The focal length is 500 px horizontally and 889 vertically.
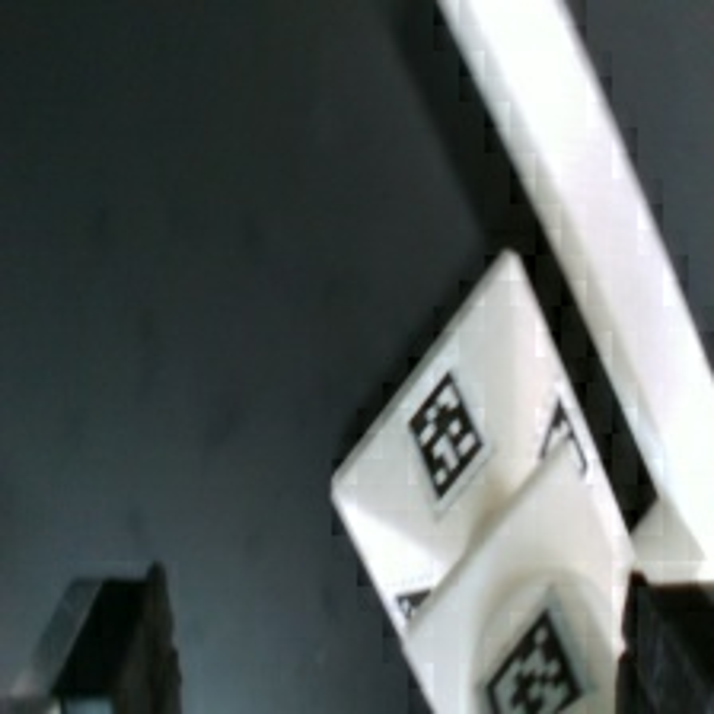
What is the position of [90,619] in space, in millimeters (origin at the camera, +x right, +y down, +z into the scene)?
(-40, 22, 74)

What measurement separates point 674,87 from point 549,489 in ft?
0.359

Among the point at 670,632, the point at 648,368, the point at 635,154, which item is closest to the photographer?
the point at 670,632

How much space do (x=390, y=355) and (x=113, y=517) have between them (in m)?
0.112

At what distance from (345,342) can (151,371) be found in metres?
0.072

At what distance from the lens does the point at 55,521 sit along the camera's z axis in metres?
0.193

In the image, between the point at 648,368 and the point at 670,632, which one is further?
the point at 648,368

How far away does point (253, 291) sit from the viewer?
0.185 meters

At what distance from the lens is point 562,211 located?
157 millimetres

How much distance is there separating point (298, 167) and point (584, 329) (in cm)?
11.3

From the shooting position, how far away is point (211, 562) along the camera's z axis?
198mm

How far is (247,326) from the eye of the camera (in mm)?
187

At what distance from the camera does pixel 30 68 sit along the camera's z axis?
6.76 inches

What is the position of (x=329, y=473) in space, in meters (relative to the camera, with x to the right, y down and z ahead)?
(-0.013, 0.027, 0.196)

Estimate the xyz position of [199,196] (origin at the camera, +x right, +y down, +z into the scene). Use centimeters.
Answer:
(-5.8, -3.1, 18.0)

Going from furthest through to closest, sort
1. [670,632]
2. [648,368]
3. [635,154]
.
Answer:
[635,154] → [648,368] → [670,632]

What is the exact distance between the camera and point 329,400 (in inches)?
7.55

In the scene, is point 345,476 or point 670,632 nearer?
point 670,632

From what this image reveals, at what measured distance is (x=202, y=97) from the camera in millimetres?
176

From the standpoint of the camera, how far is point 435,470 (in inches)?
6.97

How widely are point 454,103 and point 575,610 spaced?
103 mm

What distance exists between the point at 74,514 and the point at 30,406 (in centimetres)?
2.8

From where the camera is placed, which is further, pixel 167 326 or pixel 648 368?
pixel 167 326
